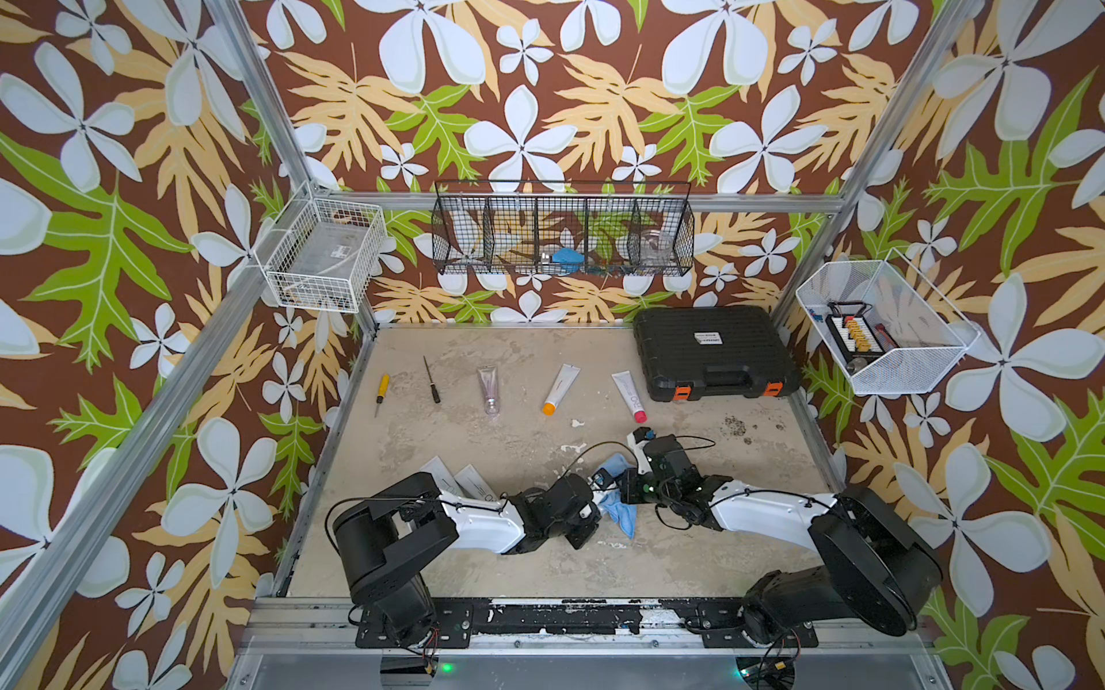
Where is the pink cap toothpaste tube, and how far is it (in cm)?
(623, 380), 110.1 cm
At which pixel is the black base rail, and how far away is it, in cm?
(380, 624), 75.5 cm
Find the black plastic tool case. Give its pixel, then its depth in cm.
(693, 352), 110.2 cm
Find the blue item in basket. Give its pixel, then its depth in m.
(569, 259), 0.963 m
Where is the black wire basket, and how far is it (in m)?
(500, 228), 1.000 m
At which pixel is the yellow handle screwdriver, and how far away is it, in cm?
(385, 381), 110.3 cm
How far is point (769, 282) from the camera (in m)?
1.158
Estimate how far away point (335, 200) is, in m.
0.925
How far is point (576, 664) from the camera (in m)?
0.728
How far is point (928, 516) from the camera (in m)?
0.744
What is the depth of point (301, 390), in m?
0.932
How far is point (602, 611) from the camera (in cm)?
77.9
